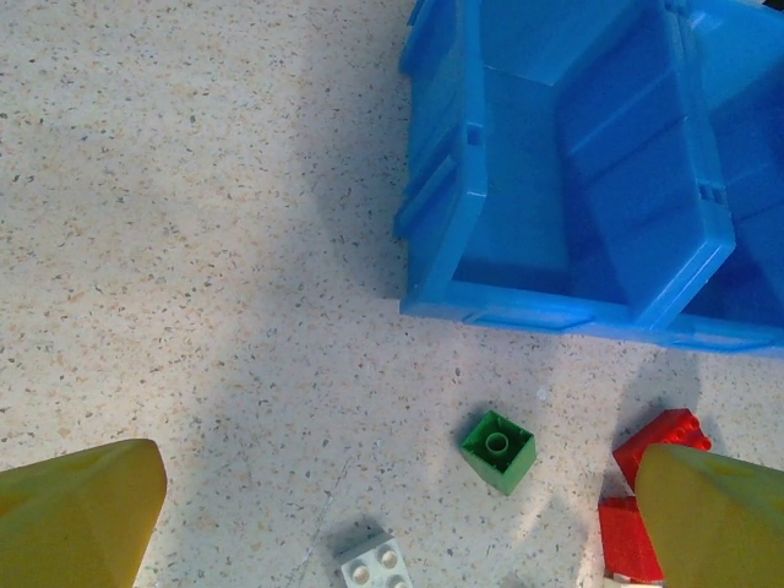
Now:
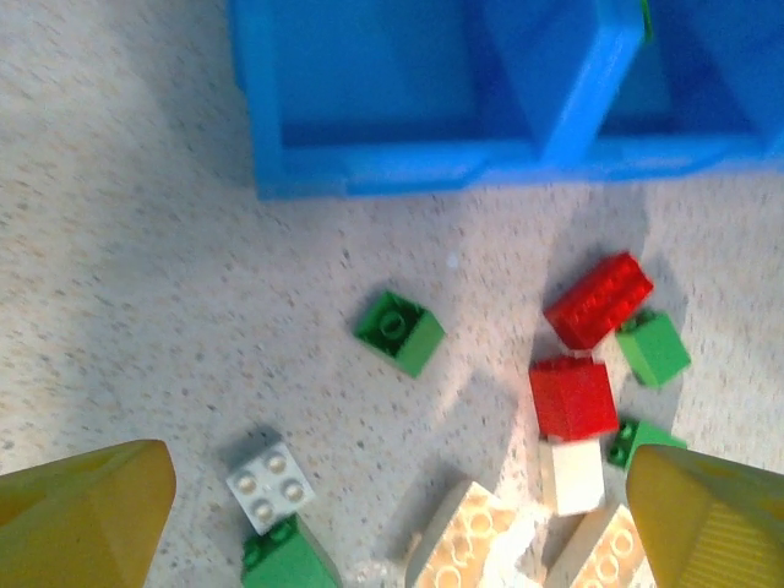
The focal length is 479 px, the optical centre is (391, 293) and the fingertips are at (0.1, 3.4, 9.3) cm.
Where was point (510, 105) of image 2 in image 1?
[607, 274]
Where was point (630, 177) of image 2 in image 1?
[691, 346]
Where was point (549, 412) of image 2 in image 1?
[616, 549]
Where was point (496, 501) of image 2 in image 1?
out of view
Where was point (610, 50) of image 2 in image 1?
[709, 251]
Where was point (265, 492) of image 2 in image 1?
[373, 584]
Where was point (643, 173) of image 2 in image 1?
[705, 345]
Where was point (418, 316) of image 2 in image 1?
[524, 440]
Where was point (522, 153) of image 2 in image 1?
[621, 315]
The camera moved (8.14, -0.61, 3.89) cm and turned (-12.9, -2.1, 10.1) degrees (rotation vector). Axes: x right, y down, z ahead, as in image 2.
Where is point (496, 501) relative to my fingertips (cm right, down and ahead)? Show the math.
Match in image 1: out of view, so can't triangulate
Estimated depth ≈ 25.0 cm
Right of the camera = (x - centre x) · depth / focal length = (496 - 391) · 25.0 / 479 = 5.5 cm
Down from the camera = (y - centre y) · depth / focal length = (501 - 293) · 25.0 / 479 = 10.9 cm
Offset = (right, down, depth) - fingertips = (5.5, 10.9, 25.0) - (0.1, 3.4, 9.3) = (5.4, 7.5, 15.7) cm
If I closed now, would that point be between the fingertips? no
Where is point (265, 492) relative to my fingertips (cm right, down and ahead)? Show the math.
Match in image 1: (373, 584)
Lens distortion: small
Corrected for the turn = (373, 584) rotated by (12.9, 2.1, -10.1) degrees = (429, 450)
Disparity in x = 429 - 265 = 164 px
Pixels from centre = 429 - 391 = 38 px
Depth = (focal length · move right - pixels from centre · move ahead) / disparity = (479 · 8.14 - 38 · 3.89) / 164 = (3899.06 - 147.82) / 164 = 3751.24 / 164 = 22.9 cm
Right of the camera = (x - centre x) · depth / focal length = (265 - 391) · 22.9 / 479 = -6.0 cm
Down from the camera = (y - centre y) · depth / focal length = (492 - 293) · 22.9 / 479 = 9.5 cm
Offset = (right, down, depth) - fingertips = (-6.0, 9.5, 22.9) - (0.1, 3.4, 9.3) = (-6.1, 6.1, 13.6) cm
If I closed now, would that point be between the fingertips? no
